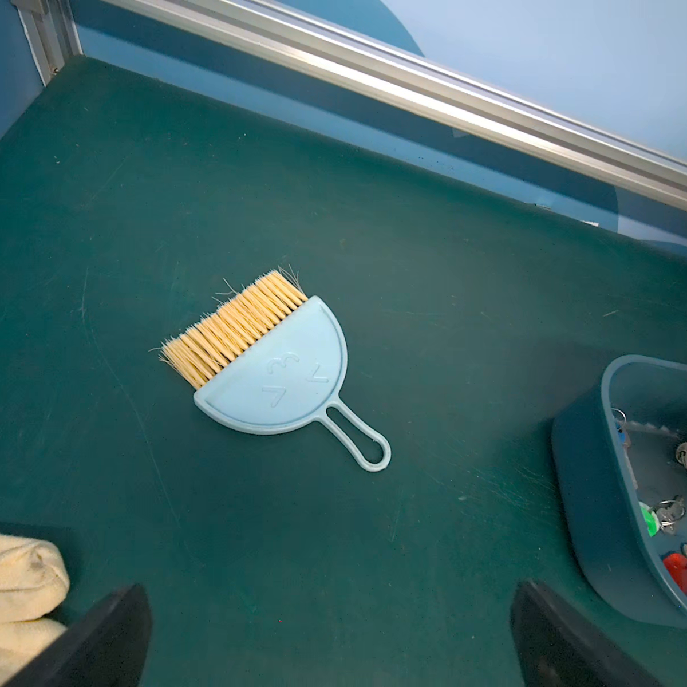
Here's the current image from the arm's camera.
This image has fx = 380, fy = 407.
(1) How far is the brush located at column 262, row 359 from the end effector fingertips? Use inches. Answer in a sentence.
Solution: The straight-line distance between the gripper tips and the brush located at column 262, row 359 is 7.1 in.
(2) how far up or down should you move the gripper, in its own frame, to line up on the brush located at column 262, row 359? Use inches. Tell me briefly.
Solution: Go 1.0 in down.
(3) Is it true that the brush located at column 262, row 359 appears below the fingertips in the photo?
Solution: No.
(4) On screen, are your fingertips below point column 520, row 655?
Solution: No.
